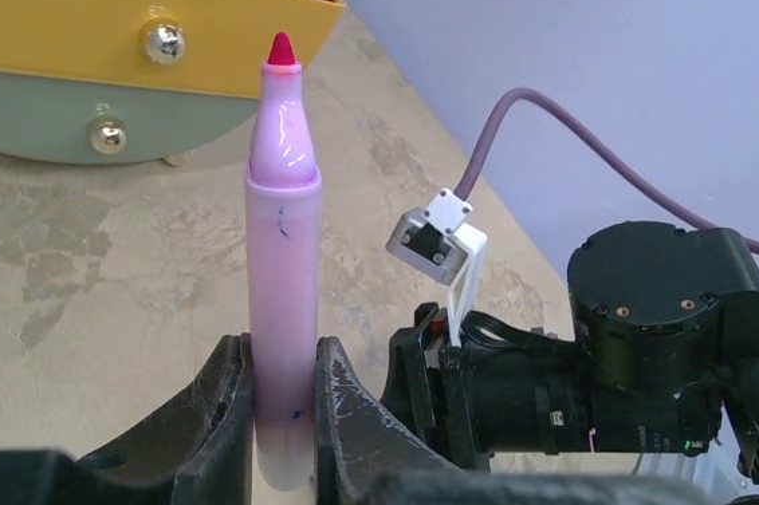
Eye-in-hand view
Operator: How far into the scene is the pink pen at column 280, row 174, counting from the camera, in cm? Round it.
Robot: 10
